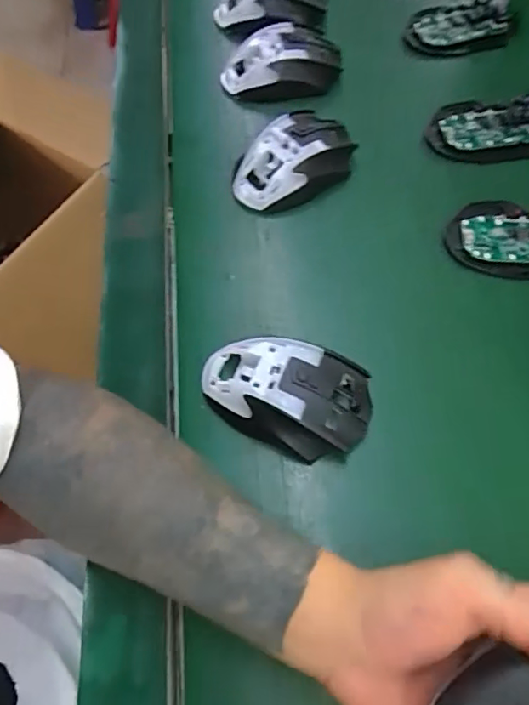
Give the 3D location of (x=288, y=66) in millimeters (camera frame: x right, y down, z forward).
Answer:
(22, -267, 510)

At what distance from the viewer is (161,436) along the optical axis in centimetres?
31.3

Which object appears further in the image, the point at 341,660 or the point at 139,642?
the point at 139,642

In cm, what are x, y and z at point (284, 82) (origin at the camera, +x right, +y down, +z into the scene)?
(1.8, -25.4, 51.4)

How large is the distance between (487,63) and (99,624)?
0.618 m

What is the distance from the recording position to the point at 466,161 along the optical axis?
1.649 feet

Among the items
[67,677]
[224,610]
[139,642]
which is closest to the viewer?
[224,610]

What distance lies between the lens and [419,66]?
1.869 ft

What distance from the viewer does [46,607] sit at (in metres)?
0.447

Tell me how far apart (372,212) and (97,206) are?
1.047 ft

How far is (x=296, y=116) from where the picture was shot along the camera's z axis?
47.5cm

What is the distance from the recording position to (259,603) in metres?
0.269

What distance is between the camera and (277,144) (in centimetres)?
46.0

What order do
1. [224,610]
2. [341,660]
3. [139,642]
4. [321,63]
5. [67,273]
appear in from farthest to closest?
1. [67,273]
2. [321,63]
3. [139,642]
4. [224,610]
5. [341,660]

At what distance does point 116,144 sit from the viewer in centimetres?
49.0

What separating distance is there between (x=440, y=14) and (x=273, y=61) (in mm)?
213

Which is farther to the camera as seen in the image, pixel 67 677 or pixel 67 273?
pixel 67 273

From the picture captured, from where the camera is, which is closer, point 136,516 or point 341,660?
point 341,660

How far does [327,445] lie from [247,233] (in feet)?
0.659

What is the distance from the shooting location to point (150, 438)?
1.007 feet

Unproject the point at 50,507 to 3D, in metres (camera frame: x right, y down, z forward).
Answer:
(-0.116, 0.084, 0.291)

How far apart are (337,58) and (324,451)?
389 mm

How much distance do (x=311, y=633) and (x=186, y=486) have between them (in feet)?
0.307
